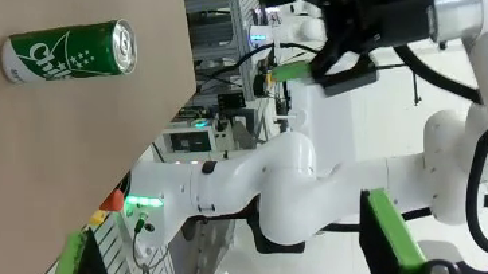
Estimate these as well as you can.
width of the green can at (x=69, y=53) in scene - 4.9 centimetres
